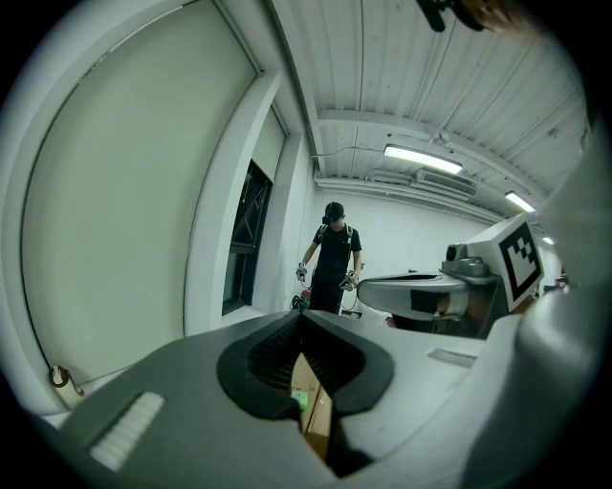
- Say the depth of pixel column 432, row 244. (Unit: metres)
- The depth is 2.520 m.
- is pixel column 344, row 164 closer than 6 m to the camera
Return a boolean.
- True
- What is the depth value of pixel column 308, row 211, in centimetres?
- 248.2 cm.
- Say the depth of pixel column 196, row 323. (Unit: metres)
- Its depth is about 0.666 m.
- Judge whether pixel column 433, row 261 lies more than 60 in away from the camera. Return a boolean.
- True
